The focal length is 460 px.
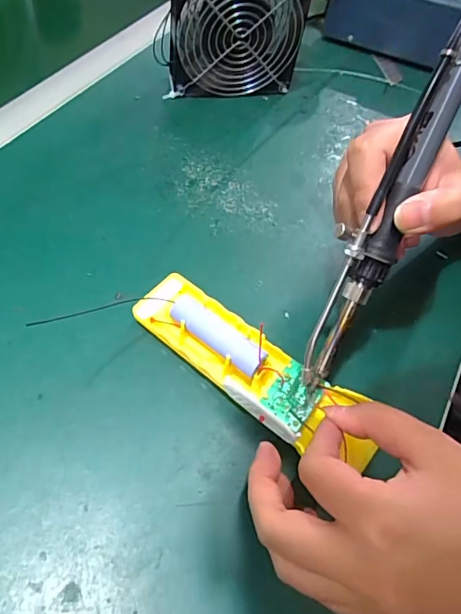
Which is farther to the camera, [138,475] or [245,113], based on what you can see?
[245,113]

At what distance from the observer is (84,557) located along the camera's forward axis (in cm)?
24.1

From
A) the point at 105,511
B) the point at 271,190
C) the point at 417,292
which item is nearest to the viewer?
the point at 105,511

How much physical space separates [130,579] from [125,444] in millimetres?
66

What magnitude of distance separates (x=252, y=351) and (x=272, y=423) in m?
0.04

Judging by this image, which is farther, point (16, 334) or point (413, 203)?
point (16, 334)

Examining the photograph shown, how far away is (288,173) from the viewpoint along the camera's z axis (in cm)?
40.5

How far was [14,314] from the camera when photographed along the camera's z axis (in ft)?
0.99

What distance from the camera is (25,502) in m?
0.25

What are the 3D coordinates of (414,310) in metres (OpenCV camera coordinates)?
(0.128, 0.001, 0.340)

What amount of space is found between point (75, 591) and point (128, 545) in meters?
0.03

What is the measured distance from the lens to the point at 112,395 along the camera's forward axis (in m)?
0.29

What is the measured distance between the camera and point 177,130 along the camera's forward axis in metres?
0.42

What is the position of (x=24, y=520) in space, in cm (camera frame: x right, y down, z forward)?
(-10.9, 11.2, 24.5)

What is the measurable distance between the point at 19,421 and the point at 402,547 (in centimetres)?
20.8

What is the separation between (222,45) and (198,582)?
0.41 metres

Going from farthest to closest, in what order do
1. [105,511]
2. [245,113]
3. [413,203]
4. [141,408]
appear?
[245,113] → [141,408] → [105,511] → [413,203]

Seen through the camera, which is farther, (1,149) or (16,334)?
(1,149)

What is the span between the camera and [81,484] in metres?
0.26

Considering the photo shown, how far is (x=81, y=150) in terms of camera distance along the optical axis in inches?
15.11

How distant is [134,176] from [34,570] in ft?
0.93

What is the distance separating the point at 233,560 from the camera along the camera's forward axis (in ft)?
0.82

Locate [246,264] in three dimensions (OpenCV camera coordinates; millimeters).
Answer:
(12, -33, 348)
